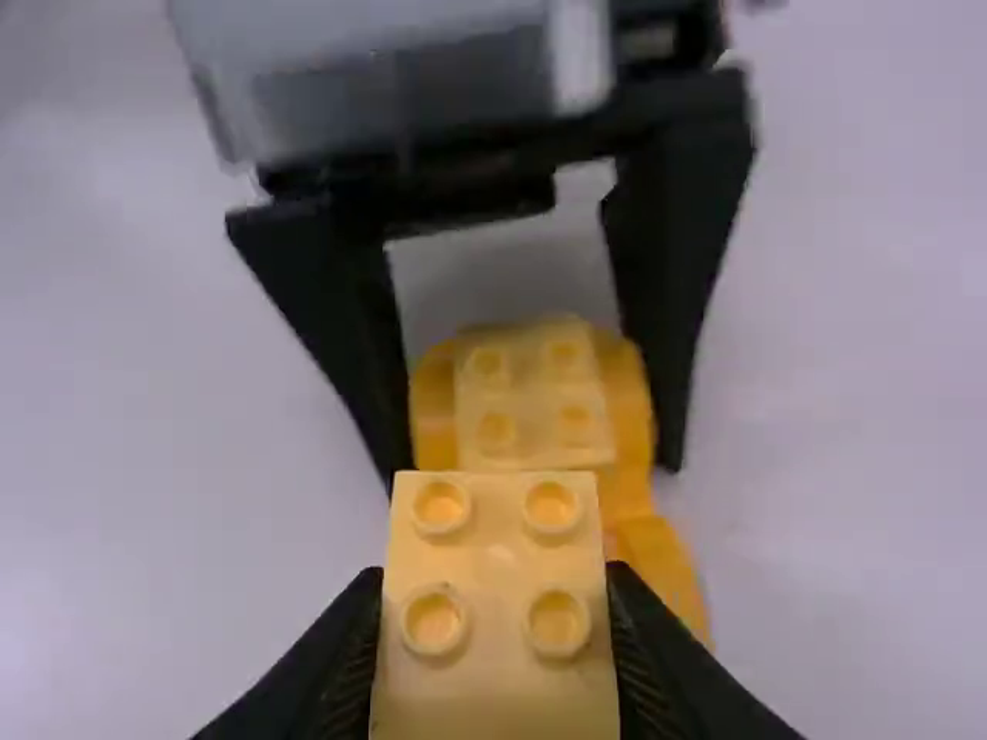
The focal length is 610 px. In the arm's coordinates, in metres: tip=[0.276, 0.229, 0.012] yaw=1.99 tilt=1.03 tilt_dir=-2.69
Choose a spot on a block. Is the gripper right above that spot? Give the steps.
Block: pixel (495, 617)
Where the gripper would land: (499, 598)
Error right in the picture ≈ 0.000 m
Error up in the picture ≈ -0.005 m
Picture right, in the arm's axes = (cos(yaw), sin(yaw)) = (cos(1.99), sin(1.99)) = (-0.407, 0.913)
Picture up, in the arm's axes = (-sin(yaw), cos(yaw)) = (-0.913, -0.407)
Move = error right × picture right + error up × picture up = 0.000 × (-0.407, 0.913) + (-0.005) × (-0.913, -0.407) = (0.005, 0.002) m
Target = tip + move = (0.276, 0.229) + (0.005, 0.002) = (0.281, 0.231) m
Distance to move = √(0.005² + 0.002²) = 0.005 m
Lined up (within 0.02 m)? 0.005 < 0.02, so yes
